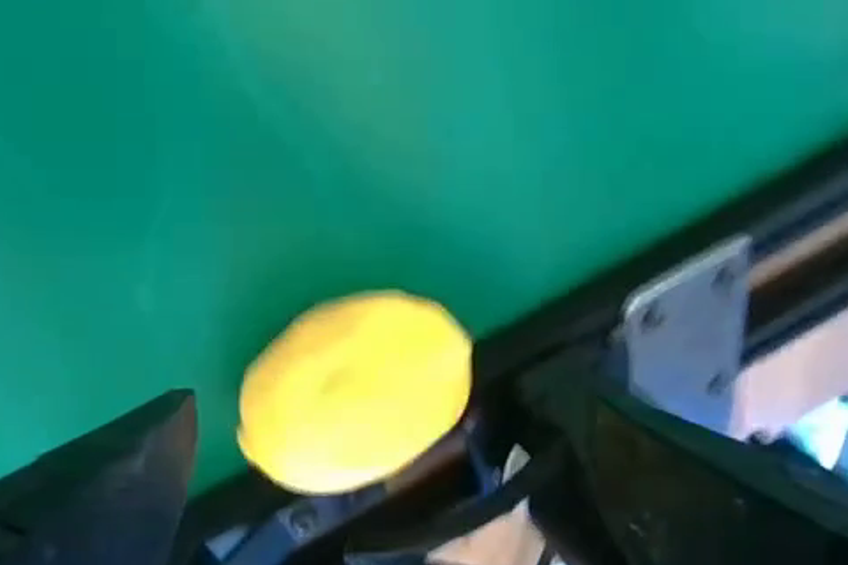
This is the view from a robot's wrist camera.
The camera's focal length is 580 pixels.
Determine the left-right offset of the yellow lemon at pixel x=355, y=389 from the fingertips. Reply in plain English. From here, 7 mm left.
In the approach direction, what's the distance between the fingertips and the yellow lemon at pixel x=355, y=389? Reply in plain English. Around 22 mm forward.
